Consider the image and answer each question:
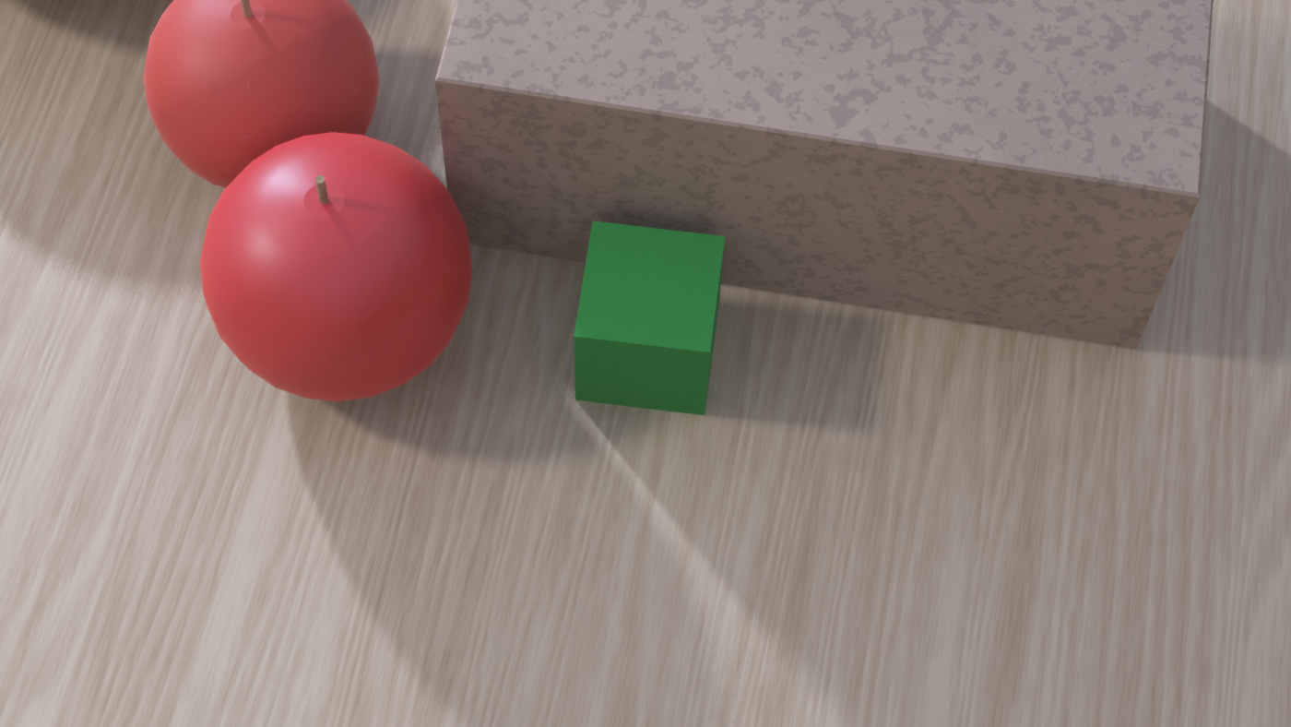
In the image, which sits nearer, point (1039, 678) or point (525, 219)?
point (1039, 678)

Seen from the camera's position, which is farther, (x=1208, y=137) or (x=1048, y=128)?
(x=1208, y=137)

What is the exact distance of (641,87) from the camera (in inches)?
24.29

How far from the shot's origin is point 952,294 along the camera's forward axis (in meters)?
0.667

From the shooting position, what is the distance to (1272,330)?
68.0 cm

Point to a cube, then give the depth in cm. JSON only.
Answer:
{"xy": [647, 317], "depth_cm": 63.6}

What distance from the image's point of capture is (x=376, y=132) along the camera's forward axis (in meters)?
0.710

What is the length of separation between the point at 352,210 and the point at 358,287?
2.1cm

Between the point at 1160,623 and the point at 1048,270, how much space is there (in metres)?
0.103

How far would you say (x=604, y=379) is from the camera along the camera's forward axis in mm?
653

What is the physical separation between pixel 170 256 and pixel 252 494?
0.084 meters

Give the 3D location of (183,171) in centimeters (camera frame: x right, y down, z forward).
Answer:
(-14.1, -5.9, 70.2)

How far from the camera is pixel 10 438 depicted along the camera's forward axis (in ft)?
2.157

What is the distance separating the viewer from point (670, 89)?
61.7 cm

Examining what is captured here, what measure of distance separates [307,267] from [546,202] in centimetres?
8.3

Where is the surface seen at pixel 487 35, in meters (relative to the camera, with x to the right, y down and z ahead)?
(-0.043, -0.089, 0.624)

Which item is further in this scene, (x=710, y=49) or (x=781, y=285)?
(x=781, y=285)

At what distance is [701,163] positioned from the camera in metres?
0.630
